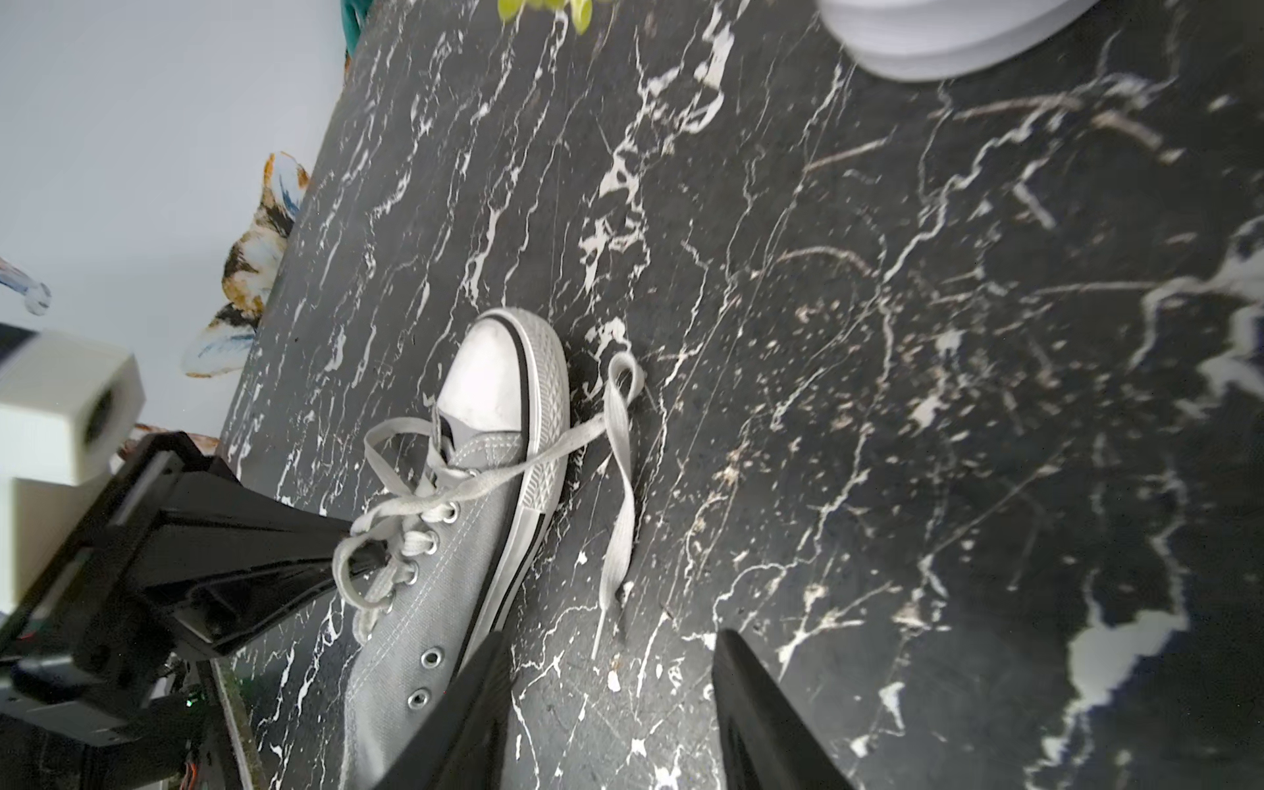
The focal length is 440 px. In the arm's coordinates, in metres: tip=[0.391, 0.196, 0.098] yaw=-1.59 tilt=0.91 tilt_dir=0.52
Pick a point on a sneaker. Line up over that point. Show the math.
Sneaker: pixel (458, 528)
Spot straight below the gripper: (755, 608)
Gap right in the image ~ -0.120 m
Gap up in the image ~ 0.026 m
Image right, in the arm's axes = (cos(yaw), sin(yaw)) = (cos(-1.59), sin(-1.59)) = (-0.019, -1.000)
Image up, in the arm's axes = (-sin(yaw), cos(yaw)) = (1.000, -0.019)
Move = gap right * image right + gap up * image up = -0.120 * (-0.019, -1.000) + 0.026 * (1.000, -0.019) = (0.028, 0.120) m
Goal = tip + move = (0.391, 0.196) + (0.028, 0.120) = (0.419, 0.316) m
Distance to move = sqrt(0.028**2 + 0.120**2) = 0.123 m
Lined up to begin with (within 0.02 m)? 0.123 >= 0.02, so no
